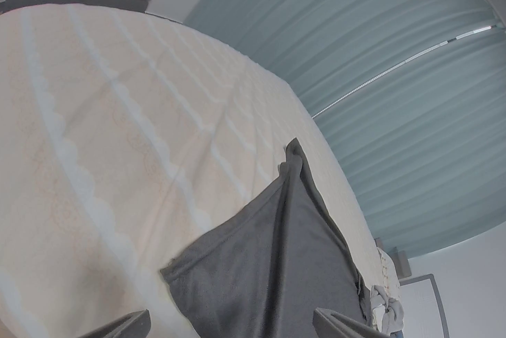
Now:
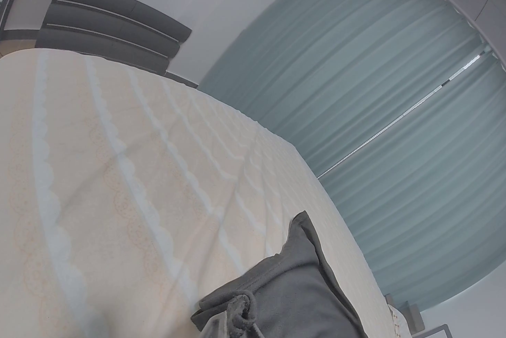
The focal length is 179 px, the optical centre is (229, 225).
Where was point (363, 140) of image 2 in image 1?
[361, 82]
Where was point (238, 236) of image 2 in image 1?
[229, 150]
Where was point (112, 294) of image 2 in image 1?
[117, 188]
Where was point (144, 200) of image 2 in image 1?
[140, 115]
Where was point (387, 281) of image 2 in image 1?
[377, 225]
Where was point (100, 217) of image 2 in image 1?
[102, 129]
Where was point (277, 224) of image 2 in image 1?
[268, 147]
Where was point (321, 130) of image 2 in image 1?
[317, 69]
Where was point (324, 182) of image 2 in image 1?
[319, 121]
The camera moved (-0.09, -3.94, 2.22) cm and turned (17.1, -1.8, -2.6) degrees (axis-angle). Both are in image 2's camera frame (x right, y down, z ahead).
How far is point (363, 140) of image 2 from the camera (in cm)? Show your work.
Match in image 1: (361, 82)
Lens distortion: too large to triangulate
Depth ~ 111.3 cm
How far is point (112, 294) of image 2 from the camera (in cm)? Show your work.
Match in image 1: (117, 188)
Lens distortion: too large to triangulate
Depth ~ 9.9 cm
